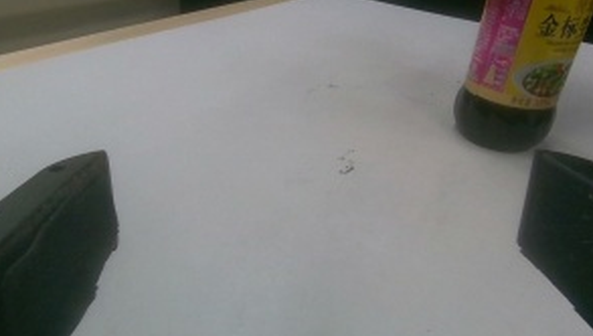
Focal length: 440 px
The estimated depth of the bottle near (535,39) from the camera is twenty-seven centimetres.
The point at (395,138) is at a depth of thirty-two centimetres.
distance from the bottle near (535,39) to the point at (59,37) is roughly one hundred sixty-seven centimetres
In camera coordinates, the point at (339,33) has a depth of fifty-three centimetres.
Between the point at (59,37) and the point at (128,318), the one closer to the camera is the point at (128,318).
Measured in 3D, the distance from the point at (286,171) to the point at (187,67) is nineteen centimetres.
